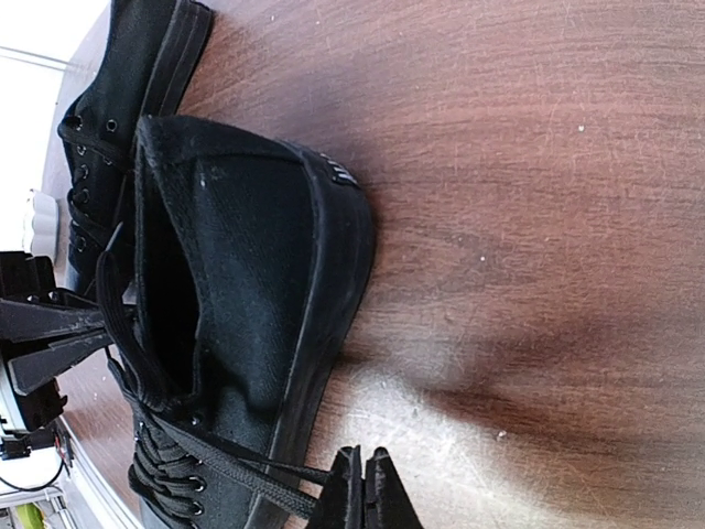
- what is the distance from camera to point [88, 164] minus the distance to point [359, 115]
I need it in m. Format: JSON
- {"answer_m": 0.06}
- Find the distance between point [611, 476] and the camera. I need it in m. Format: JSON
- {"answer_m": 0.08}
- Which object lies further away from the lens, point [74, 197] or point [548, 365]? Format: JSON
- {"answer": "point [74, 197]"}
- Estimate the distance from the camera to point [523, 193]. I need it in m. Format: JSON
- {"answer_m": 0.10}
- Camera distance of point [384, 412]? I need it in m. Format: JSON
- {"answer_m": 0.13}
